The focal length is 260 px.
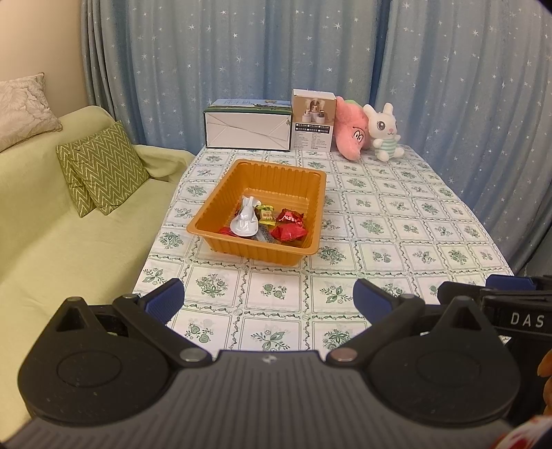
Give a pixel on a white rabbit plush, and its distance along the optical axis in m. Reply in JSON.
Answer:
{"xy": [385, 133], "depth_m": 0.727}

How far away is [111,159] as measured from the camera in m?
1.070

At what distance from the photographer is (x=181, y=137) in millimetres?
1312

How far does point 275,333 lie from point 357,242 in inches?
9.91

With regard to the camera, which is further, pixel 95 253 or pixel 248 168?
pixel 95 253

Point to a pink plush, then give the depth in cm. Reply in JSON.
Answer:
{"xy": [350, 133], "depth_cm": 76.6}

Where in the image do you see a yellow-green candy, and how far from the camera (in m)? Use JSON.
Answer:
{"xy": [266, 214], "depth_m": 0.505}

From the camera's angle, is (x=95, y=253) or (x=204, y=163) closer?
(x=204, y=163)

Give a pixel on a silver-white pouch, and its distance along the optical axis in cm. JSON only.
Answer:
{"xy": [246, 218], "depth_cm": 46.7}

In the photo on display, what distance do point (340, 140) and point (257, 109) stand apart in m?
0.279

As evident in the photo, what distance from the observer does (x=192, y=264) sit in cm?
43.0

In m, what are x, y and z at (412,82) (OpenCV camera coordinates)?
(0.545, -0.517, 0.771)

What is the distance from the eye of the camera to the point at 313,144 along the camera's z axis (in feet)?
2.619

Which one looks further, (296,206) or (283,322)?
(296,206)

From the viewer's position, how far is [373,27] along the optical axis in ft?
2.233

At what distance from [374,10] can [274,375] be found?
3.438ft

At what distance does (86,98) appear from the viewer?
1195 millimetres

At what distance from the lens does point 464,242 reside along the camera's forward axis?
483 mm

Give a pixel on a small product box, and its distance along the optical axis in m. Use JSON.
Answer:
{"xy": [313, 121], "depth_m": 0.753}

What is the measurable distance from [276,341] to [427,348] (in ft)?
1.011

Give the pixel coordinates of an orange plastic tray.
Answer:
[312, 187]

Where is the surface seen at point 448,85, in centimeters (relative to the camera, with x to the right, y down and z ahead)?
(73.4, -54.6, 75.9)

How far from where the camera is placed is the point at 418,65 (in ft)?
2.363
